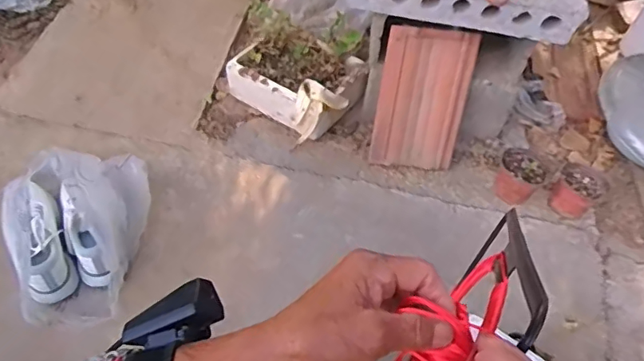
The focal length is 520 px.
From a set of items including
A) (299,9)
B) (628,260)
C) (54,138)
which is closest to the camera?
(628,260)

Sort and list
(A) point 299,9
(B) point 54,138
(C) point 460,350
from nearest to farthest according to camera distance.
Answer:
(C) point 460,350
(B) point 54,138
(A) point 299,9

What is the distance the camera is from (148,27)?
1568 millimetres

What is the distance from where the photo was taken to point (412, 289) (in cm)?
33.0

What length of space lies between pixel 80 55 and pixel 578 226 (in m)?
1.424

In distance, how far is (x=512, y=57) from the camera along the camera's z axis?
124.7cm

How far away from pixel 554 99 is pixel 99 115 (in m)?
1.299

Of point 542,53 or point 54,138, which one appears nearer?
point 54,138

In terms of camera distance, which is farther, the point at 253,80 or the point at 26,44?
the point at 26,44

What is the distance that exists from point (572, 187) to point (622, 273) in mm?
225

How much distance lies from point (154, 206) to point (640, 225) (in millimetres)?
1183

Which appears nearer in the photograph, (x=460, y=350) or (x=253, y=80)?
(x=460, y=350)

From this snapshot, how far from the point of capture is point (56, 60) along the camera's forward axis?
4.886 feet

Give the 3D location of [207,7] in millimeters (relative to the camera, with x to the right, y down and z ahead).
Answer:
(-353, -531, 1595)

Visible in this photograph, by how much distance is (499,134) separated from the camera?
4.622 ft

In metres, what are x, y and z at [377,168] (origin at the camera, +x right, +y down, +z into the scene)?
(0.141, -0.030, 1.317)

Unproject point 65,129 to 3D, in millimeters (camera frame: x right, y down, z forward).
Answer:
(-677, -135, 1364)

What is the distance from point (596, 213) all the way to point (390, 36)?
0.692 m

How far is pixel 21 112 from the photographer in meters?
1.359

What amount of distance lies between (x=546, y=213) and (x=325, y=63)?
26.30 inches

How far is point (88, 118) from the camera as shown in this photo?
1389mm

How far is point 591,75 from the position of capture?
163.5cm

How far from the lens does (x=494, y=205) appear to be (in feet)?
4.129
